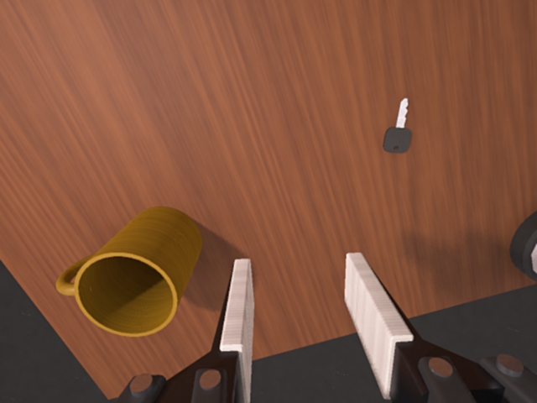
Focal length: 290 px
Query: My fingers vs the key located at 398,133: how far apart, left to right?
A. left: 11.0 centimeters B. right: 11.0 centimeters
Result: B
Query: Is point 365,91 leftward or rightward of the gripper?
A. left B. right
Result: B
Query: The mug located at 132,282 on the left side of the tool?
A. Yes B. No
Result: A
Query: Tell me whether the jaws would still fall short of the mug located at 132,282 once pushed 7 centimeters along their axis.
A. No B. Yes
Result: B
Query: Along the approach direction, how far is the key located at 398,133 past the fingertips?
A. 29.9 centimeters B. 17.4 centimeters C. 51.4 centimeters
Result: B
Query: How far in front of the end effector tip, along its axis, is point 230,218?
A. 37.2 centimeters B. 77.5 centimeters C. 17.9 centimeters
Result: C
